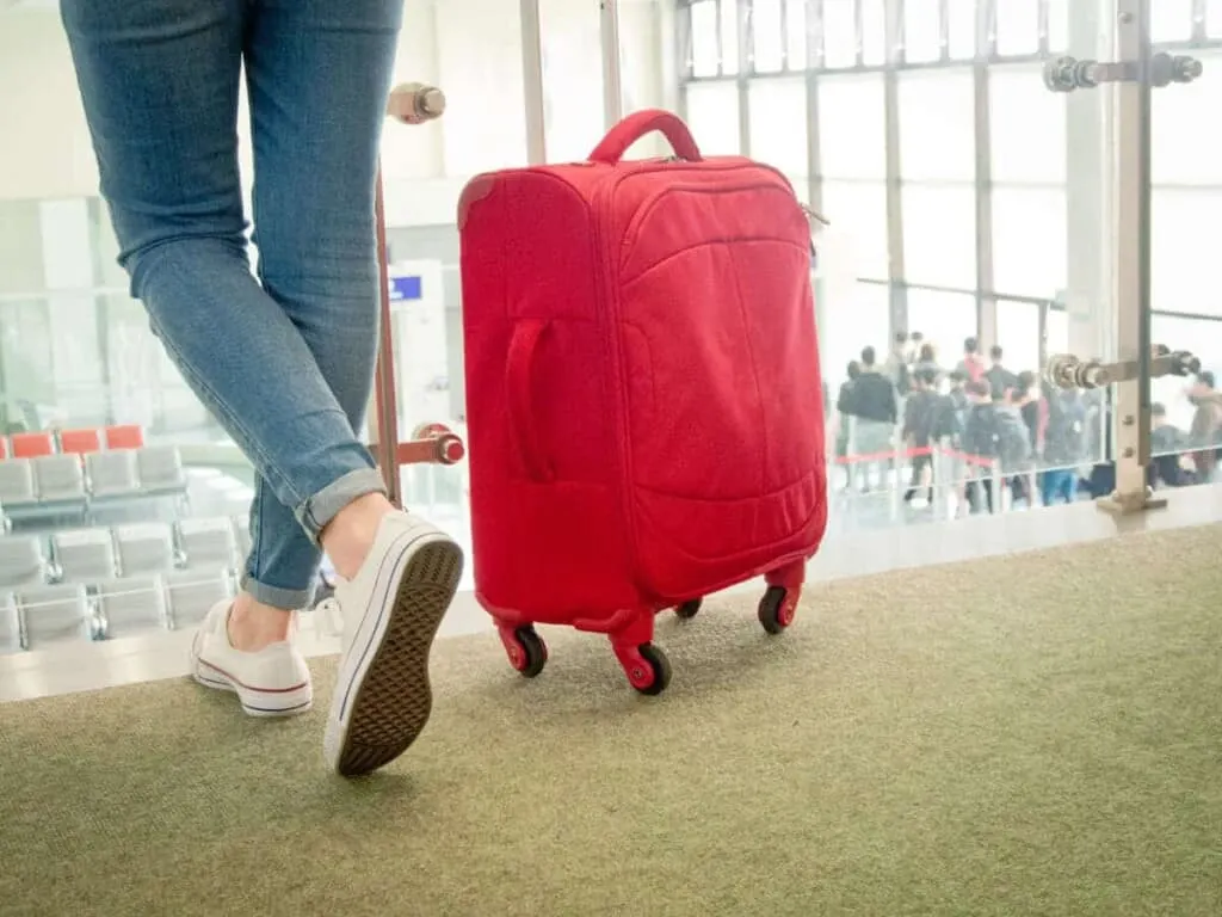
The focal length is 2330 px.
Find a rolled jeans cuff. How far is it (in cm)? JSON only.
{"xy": [337, 499], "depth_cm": 205.1}
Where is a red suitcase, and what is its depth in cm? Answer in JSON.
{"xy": [640, 391], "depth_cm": 247.2}
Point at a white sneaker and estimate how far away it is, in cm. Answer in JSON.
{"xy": [389, 642], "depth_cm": 205.0}
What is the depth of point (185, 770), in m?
2.30
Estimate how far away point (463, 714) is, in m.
2.45
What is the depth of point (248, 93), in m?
2.21
